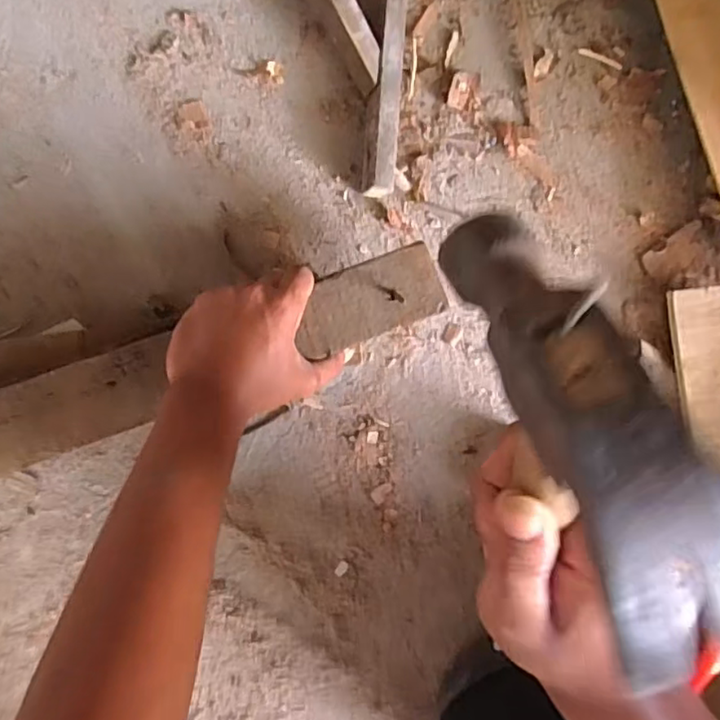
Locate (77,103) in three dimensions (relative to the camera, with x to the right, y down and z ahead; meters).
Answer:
(-0.247, -0.224, 0.505)

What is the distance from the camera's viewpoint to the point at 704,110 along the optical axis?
1.788ft

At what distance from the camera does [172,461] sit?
352mm

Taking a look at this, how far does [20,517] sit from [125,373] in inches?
7.23

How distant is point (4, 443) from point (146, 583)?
0.21 meters

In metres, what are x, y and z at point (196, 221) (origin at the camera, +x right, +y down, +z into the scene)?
(-0.143, -0.121, 0.519)

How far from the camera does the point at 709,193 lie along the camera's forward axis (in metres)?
0.58

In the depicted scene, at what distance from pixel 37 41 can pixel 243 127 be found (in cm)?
19.5

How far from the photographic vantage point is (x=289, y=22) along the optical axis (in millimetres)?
530

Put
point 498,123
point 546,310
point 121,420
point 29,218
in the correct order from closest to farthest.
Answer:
point 546,310 → point 121,420 → point 29,218 → point 498,123

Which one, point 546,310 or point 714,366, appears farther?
point 714,366

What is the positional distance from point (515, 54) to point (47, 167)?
432mm

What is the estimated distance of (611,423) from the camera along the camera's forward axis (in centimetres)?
15.0

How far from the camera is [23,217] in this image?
0.50 m

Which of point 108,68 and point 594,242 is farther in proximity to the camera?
point 594,242

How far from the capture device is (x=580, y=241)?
57.2 centimetres

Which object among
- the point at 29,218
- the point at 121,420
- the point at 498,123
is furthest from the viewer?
the point at 498,123

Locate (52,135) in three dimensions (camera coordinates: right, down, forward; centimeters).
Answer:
(-26.7, -19.5, 50.2)

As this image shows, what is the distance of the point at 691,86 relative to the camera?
1.787ft

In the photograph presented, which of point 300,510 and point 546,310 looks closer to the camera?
point 546,310

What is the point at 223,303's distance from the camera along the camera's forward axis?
0.41 m

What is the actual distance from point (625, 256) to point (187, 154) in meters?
0.41

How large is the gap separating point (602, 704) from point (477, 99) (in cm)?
46.3
